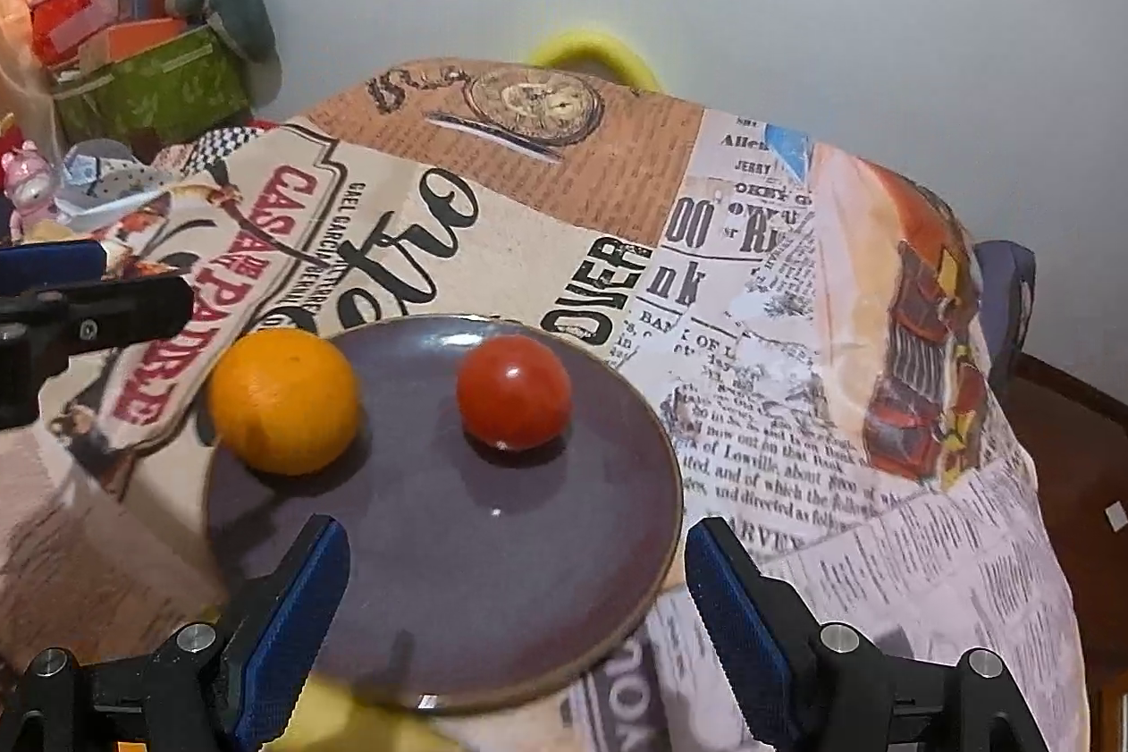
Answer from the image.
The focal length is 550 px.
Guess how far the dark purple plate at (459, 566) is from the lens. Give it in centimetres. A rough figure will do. 20
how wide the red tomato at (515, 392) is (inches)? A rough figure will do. 2
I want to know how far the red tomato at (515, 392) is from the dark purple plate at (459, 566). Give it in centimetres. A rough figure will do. 7
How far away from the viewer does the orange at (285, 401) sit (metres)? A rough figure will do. 0.20
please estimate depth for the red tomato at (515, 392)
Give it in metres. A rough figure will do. 0.21
